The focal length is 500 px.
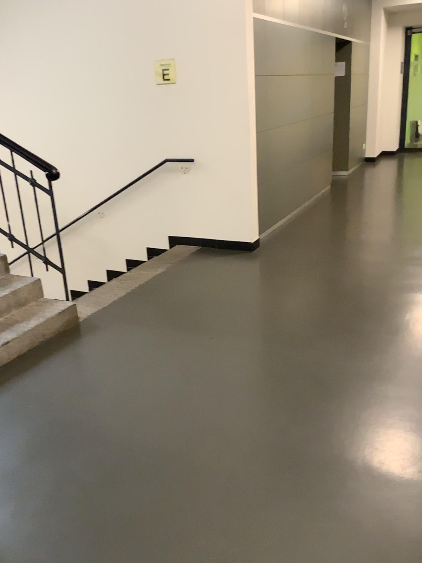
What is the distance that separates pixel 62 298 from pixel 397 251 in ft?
9.66

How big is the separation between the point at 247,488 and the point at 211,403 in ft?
2.01

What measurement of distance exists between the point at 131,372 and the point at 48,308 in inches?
37.3

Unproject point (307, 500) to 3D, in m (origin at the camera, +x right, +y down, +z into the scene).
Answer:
(0.36, 0.82, 1.91)

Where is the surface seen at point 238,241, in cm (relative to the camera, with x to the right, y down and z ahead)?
(27, -39, 494)

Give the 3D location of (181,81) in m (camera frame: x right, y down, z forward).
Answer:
(-0.28, -1.86, 4.67)

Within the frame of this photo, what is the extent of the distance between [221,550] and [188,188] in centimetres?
372

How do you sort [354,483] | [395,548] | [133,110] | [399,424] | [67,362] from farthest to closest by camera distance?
[133,110] → [67,362] → [399,424] → [354,483] → [395,548]

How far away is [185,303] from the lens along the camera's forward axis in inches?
149

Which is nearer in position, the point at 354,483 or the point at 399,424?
the point at 354,483

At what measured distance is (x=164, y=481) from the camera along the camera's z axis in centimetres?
204

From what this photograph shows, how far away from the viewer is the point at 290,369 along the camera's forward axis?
2825 millimetres

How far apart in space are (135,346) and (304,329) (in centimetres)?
109

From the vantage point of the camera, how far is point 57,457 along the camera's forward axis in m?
2.21

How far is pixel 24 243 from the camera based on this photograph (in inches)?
142

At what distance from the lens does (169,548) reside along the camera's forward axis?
175cm

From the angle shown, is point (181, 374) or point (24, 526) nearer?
point (24, 526)

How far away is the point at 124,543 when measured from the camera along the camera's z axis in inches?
69.8

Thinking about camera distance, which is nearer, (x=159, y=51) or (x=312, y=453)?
(x=312, y=453)

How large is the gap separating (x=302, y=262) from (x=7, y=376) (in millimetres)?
2644

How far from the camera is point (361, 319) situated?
132 inches

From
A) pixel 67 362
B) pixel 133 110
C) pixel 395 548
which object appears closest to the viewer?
pixel 395 548

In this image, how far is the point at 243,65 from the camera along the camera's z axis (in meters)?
4.34
